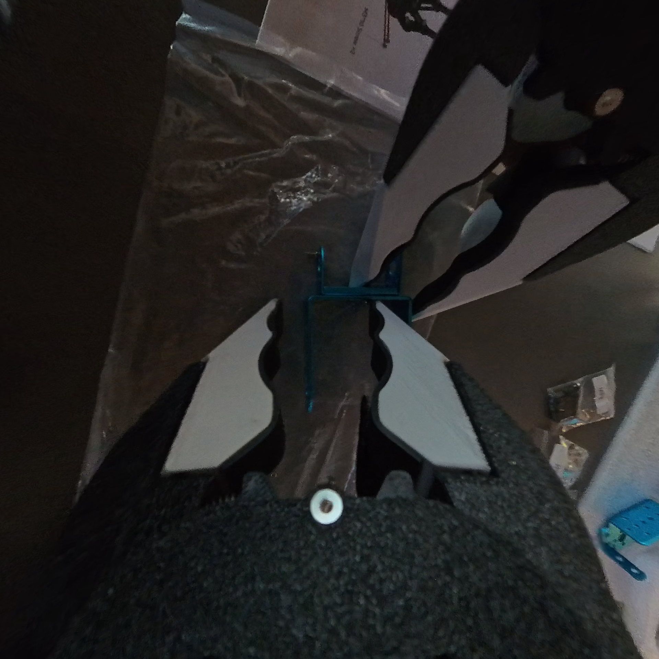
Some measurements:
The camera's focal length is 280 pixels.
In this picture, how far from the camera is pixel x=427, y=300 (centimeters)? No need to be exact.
14 cm.
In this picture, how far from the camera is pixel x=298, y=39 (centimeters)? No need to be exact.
14 cm.
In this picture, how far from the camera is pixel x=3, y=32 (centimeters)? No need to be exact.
12 cm.
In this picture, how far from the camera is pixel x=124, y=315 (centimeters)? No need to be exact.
15 cm.
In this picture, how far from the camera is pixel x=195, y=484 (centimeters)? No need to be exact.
6 cm.
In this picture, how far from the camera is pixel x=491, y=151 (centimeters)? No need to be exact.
9 cm.
